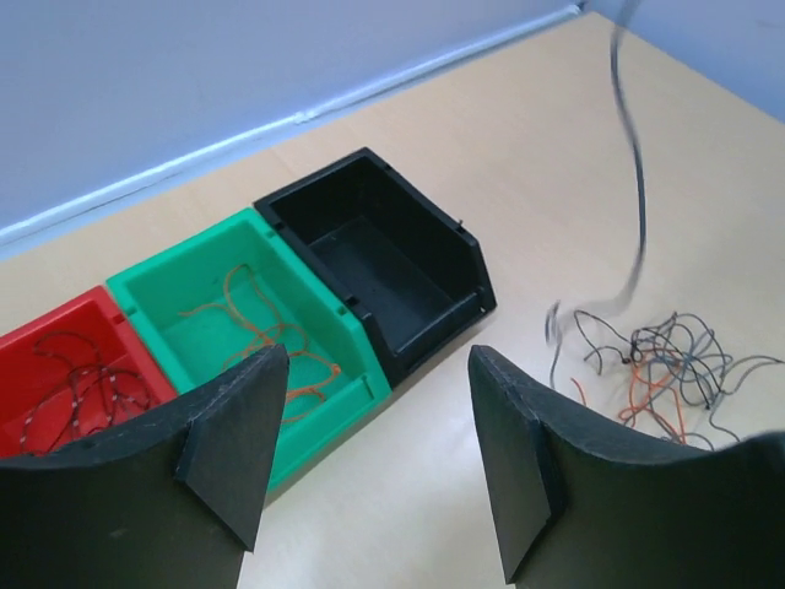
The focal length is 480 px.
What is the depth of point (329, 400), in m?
0.338
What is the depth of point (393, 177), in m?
0.411
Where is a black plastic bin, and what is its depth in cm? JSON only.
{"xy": [405, 266], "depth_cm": 45.6}
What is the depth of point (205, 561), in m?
0.088
